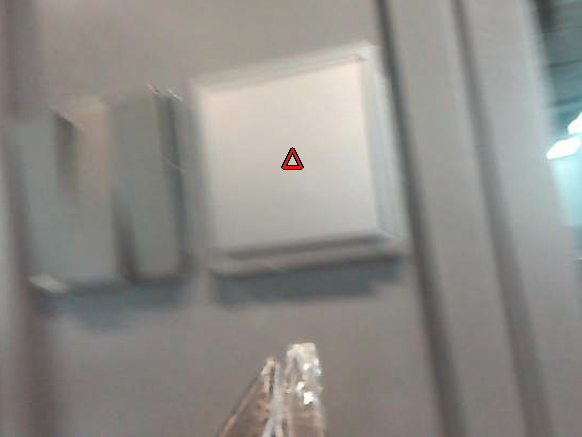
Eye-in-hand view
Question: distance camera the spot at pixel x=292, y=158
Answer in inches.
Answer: 8.4 in

